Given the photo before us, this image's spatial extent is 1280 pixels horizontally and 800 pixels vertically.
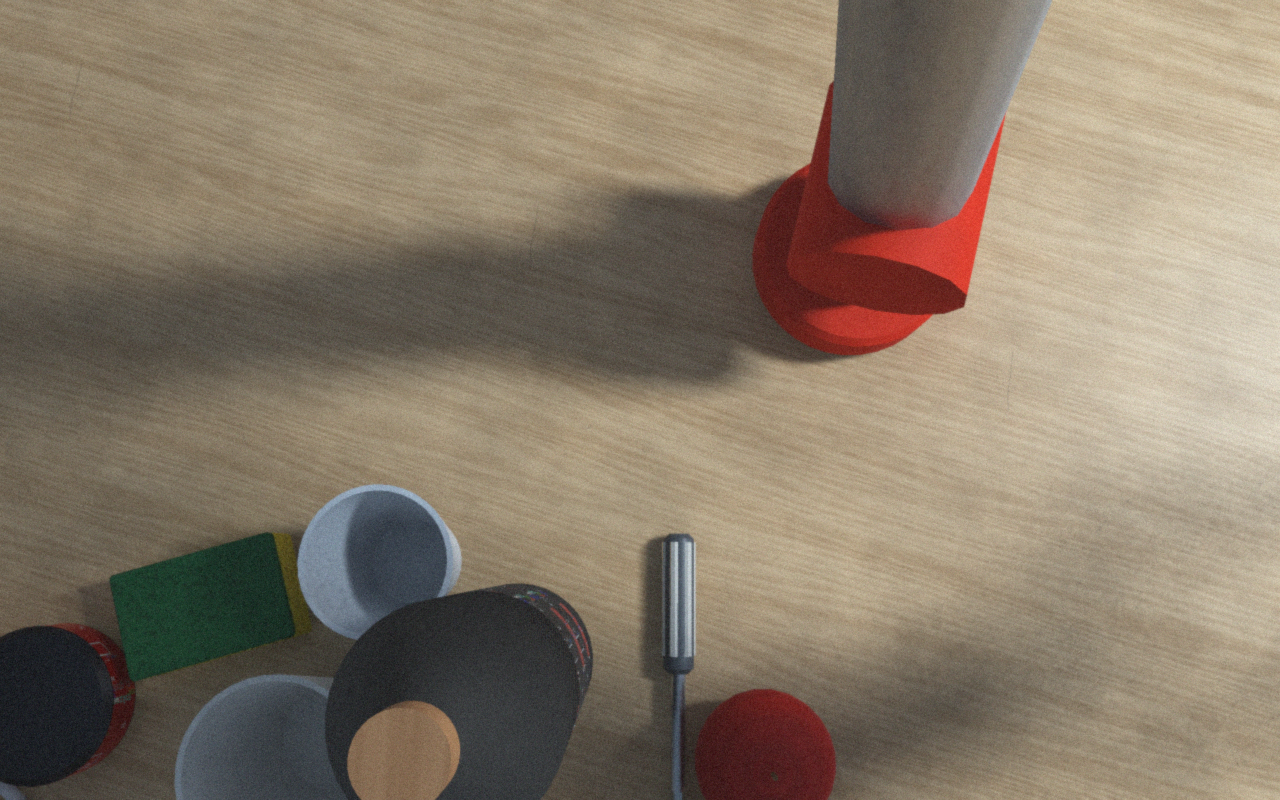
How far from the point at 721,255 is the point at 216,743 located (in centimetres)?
38.6

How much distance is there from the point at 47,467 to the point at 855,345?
1.570ft

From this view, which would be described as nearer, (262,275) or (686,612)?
(686,612)

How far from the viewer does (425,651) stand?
361mm

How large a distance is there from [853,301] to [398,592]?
30.5 cm

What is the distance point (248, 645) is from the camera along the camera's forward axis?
0.582m

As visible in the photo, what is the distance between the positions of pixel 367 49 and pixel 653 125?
0.610 ft

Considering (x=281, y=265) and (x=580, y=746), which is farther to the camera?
(x=281, y=265)

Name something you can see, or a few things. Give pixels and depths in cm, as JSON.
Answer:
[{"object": "sponge", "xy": [209, 604], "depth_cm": 58.5}, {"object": "screwdriver", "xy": [678, 642], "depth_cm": 60.2}]

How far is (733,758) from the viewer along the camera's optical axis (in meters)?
0.548

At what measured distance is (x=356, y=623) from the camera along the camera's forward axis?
54.1 cm

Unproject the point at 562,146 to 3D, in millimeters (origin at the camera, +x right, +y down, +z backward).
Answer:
(-48, -157, -663)

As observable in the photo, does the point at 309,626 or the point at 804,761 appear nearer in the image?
the point at 804,761

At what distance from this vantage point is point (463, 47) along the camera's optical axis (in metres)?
0.673

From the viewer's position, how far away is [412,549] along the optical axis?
2.043ft

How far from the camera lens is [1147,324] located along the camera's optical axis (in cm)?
64.8

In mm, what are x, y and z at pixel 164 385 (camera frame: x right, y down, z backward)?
(-284, -9, -640)

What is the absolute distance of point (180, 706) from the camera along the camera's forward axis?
2.012 feet
